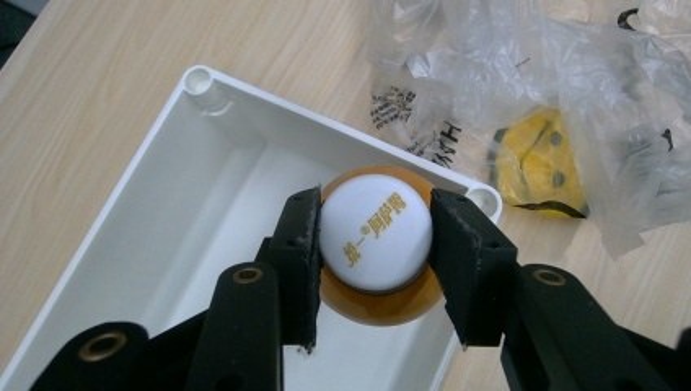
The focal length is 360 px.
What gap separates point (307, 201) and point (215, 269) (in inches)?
7.58

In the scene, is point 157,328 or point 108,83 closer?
point 157,328

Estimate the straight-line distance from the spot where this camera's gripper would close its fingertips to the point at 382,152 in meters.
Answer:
0.081

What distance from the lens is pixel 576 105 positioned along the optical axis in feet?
0.732

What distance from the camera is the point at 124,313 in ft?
0.779

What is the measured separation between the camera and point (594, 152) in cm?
21.9

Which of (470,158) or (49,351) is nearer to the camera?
(49,351)

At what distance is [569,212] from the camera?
0.233m

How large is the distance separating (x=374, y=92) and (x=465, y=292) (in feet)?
0.628

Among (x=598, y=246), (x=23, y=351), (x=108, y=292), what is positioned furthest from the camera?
(x=598, y=246)

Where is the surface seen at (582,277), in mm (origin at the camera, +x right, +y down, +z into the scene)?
(160, 55, 237)

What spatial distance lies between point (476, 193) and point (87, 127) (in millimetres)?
318

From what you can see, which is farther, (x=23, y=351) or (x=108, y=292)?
(x=108, y=292)

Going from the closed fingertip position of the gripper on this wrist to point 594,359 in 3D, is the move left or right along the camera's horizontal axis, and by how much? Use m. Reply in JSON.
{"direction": "right", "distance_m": 0.025}

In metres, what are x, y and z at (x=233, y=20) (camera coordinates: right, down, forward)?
(-0.098, -0.154, 0.308)

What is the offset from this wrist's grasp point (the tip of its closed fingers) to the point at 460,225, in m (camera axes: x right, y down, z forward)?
(0.017, 0.000, -0.030)

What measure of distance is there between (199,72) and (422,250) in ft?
0.591

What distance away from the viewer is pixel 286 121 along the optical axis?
21.6cm

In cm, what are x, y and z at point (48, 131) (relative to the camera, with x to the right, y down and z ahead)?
(-25.8, -5.6, 30.4)

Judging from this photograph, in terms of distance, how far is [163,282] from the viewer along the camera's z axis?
25.9 cm

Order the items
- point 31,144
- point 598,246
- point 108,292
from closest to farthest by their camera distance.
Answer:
point 108,292
point 598,246
point 31,144

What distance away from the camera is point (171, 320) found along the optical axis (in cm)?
25.8

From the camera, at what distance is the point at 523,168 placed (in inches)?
9.86

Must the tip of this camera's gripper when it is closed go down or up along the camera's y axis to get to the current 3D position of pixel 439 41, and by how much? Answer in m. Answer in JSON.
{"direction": "up", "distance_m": 0.099}

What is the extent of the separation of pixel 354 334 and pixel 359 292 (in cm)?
16.0

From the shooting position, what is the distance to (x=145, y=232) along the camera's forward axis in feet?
0.738

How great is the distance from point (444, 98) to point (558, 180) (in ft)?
0.335
